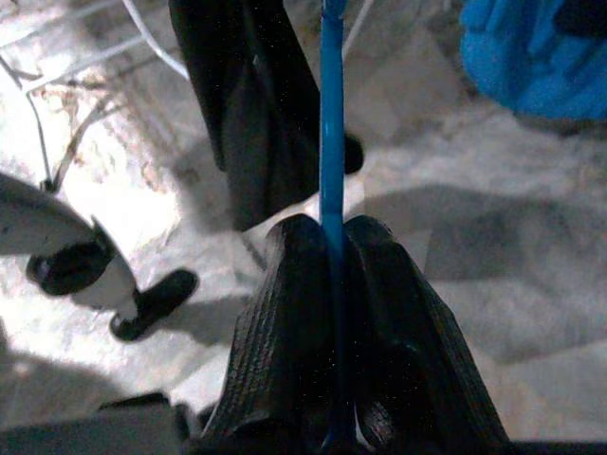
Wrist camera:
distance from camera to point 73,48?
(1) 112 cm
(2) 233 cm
(1) 112 cm
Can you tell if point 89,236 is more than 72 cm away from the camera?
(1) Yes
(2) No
(2) No
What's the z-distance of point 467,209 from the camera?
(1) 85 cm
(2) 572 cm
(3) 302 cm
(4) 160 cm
(1) 85 cm
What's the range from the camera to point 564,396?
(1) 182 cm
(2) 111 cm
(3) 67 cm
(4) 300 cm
(3) 67 cm
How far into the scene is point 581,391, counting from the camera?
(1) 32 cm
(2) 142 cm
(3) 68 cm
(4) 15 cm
(3) 68 cm
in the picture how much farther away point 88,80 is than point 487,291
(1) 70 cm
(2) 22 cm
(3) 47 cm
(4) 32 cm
(4) 32 cm
